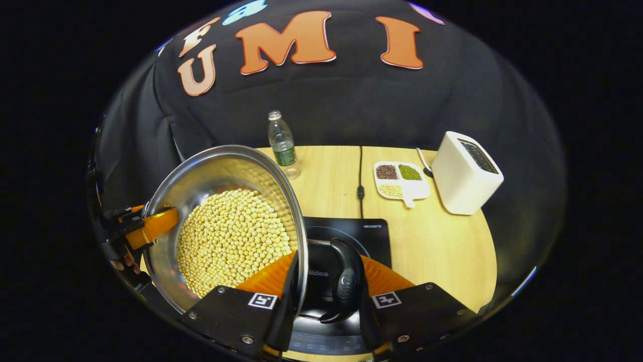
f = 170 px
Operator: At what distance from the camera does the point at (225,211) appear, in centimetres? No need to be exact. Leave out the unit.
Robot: 19
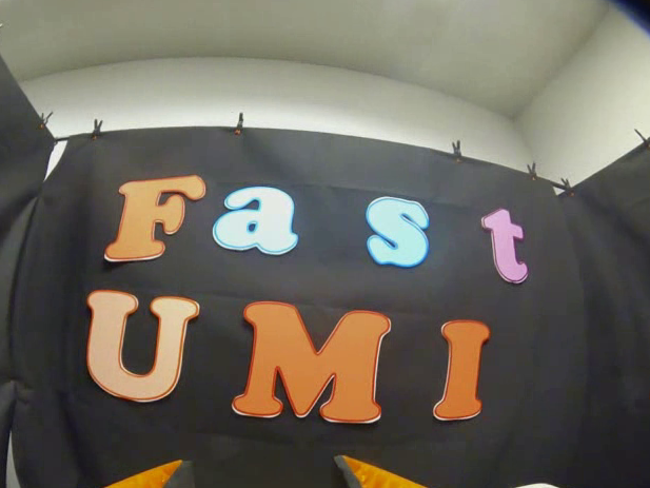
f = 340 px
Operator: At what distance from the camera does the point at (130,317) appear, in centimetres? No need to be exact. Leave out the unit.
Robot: 68
